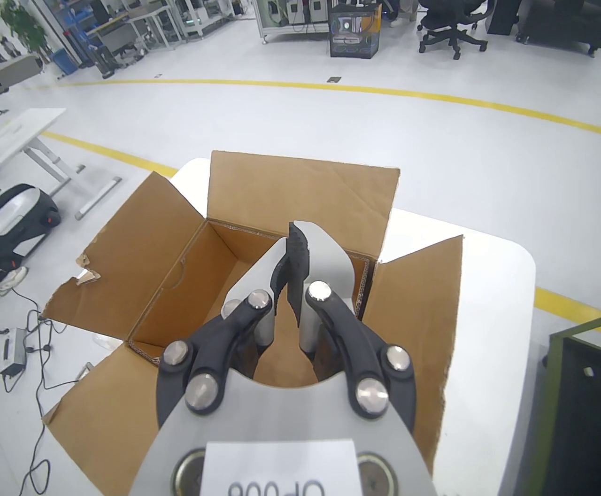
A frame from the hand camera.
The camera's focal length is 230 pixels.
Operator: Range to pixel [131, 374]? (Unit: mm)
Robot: About 277 mm from the camera.
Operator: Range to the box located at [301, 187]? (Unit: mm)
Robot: About 333 mm from the camera.
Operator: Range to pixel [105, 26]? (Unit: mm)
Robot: About 3574 mm from the camera.
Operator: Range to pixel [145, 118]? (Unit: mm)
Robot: About 2472 mm from the camera.
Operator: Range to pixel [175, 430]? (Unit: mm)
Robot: About 52 mm from the camera.
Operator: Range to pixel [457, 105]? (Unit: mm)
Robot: About 1645 mm from the camera.
